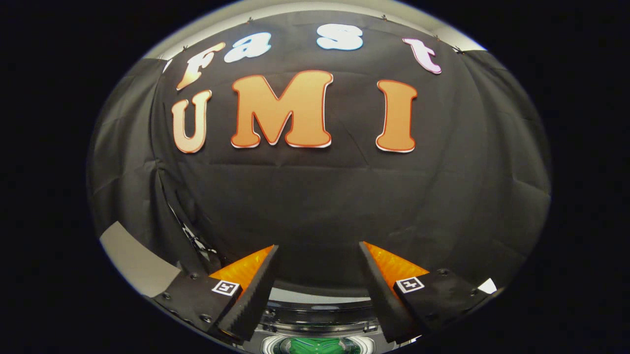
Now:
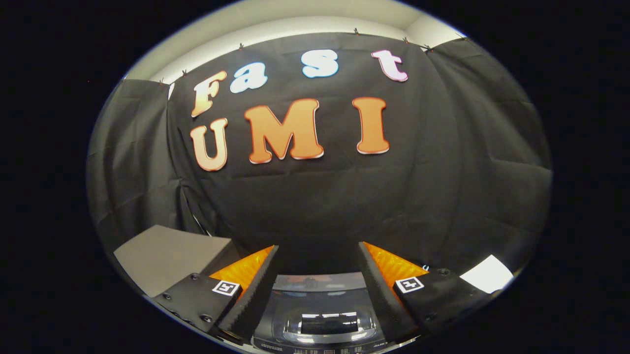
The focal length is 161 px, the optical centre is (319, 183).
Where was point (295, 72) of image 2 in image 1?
[307, 42]
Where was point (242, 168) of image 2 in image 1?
[223, 153]
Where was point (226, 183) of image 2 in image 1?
[203, 169]
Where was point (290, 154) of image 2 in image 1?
[284, 139]
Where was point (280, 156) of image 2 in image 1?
[271, 141]
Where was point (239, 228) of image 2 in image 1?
[218, 224]
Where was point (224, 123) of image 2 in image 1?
[207, 96]
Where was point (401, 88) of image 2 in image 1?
[434, 81]
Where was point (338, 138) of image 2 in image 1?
[353, 126]
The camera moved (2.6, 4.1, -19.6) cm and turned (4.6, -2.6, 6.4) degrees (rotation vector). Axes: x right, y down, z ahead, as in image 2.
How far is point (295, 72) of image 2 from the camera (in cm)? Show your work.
Same point in image 1: (307, 42)
Lens distortion: too large to triangulate
Depth ≈ 65.8 cm
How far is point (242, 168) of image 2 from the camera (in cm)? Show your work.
Same point in image 1: (223, 153)
Lens distortion: too large to triangulate
Depth ≈ 79.8 cm
